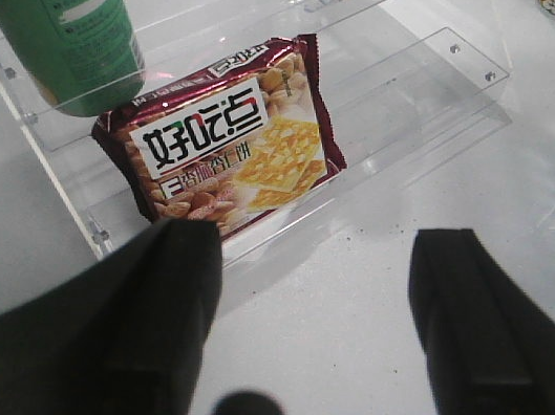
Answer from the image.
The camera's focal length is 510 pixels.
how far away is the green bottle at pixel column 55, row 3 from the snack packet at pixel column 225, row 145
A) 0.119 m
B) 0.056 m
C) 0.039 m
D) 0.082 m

A)

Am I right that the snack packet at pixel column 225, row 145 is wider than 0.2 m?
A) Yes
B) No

B)

